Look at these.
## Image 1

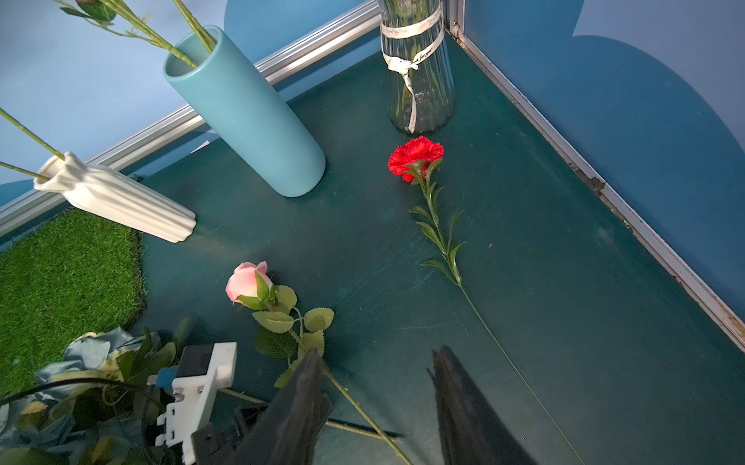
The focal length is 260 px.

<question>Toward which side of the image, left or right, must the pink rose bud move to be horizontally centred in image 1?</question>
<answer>right</answer>
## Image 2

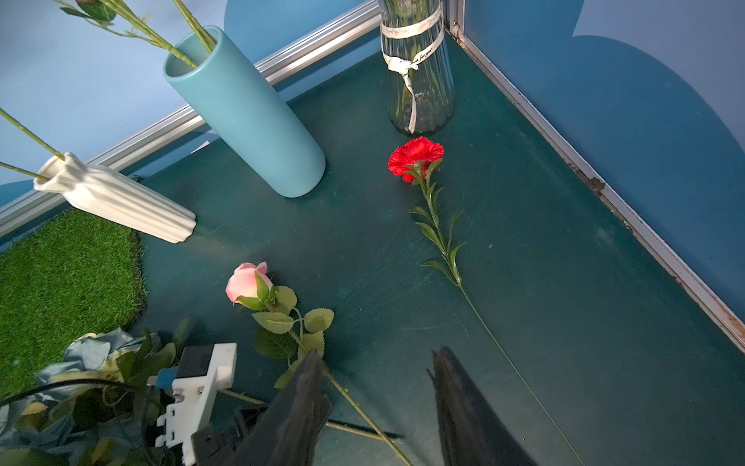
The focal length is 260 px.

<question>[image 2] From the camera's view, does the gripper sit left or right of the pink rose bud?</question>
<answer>right</answer>
